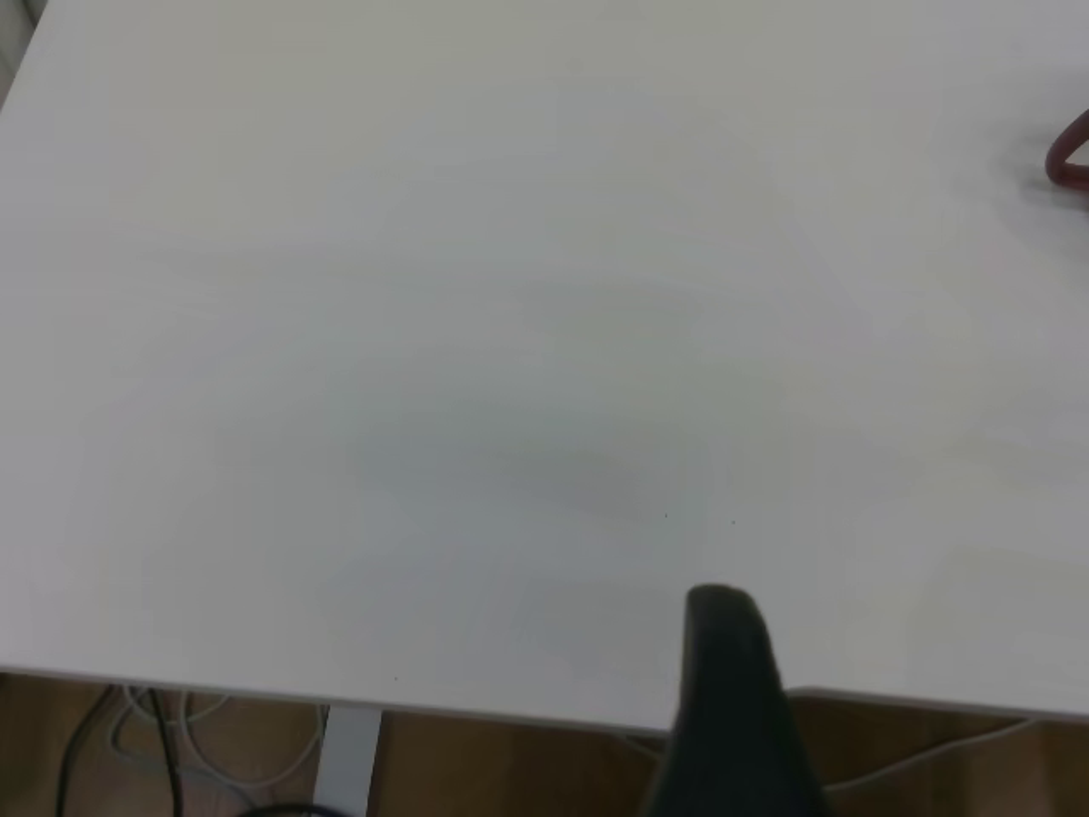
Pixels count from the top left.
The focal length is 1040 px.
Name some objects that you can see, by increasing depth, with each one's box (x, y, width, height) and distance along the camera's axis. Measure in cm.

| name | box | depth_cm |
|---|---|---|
| black cable | [54, 686, 62, 131] | 156.5 |
| white cable | [107, 688, 150, 120] | 158.6 |

